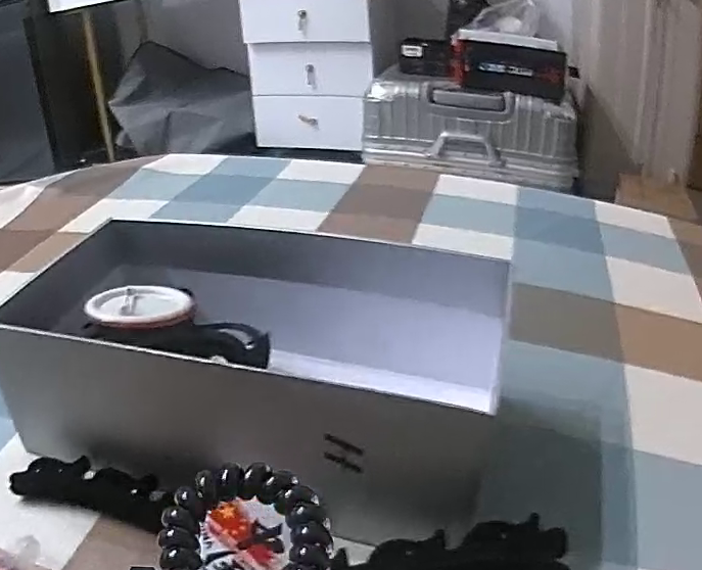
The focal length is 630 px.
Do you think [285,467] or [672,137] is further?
[672,137]

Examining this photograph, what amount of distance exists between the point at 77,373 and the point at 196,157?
40.4cm

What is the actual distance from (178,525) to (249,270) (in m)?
0.165

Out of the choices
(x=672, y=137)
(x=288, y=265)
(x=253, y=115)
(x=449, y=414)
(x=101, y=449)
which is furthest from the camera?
(x=253, y=115)

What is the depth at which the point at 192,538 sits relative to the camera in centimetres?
11.7

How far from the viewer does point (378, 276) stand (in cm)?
25.9

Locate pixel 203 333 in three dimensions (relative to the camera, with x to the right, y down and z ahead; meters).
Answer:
(-0.058, 0.019, 0.243)

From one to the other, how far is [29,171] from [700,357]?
2.089 meters

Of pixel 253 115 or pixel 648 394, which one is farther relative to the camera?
pixel 253 115

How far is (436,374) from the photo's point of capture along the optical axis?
10.58 inches

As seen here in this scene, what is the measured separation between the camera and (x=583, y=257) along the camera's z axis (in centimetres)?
39.2

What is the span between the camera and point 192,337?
22.9 centimetres

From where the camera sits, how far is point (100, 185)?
51.2 centimetres

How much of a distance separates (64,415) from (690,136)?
5.113ft

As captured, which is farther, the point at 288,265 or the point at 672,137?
the point at 672,137

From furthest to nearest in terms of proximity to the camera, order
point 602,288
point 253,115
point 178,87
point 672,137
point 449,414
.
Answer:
point 178,87 → point 253,115 → point 672,137 → point 602,288 → point 449,414

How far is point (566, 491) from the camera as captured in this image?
0.219 meters

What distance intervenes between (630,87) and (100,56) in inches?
60.59

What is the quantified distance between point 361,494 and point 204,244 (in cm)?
13.9

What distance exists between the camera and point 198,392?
0.606ft

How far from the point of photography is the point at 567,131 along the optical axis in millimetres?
1274

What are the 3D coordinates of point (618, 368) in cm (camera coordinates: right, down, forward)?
(13.2, 3.5, 28.9)

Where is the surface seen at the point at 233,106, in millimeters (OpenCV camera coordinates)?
(-324, -534, 1787)
